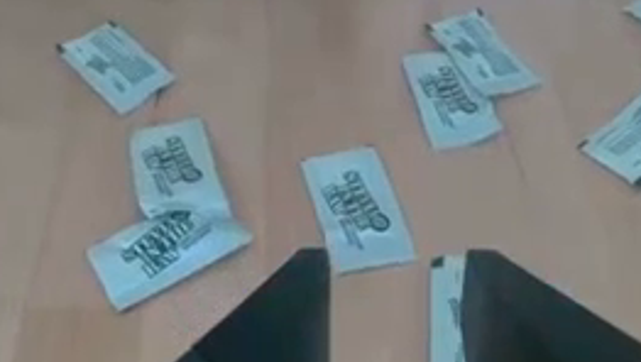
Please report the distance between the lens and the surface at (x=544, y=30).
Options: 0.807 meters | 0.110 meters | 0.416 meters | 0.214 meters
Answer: 0.416 meters
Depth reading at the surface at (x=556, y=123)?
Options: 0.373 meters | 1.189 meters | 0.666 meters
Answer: 0.373 meters
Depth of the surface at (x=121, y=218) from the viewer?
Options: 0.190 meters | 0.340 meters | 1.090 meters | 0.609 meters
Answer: 0.340 meters
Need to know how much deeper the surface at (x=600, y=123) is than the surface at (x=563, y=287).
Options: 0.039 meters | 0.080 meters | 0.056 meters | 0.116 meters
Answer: 0.056 meters
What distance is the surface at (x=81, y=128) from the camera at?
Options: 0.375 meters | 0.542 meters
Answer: 0.375 meters
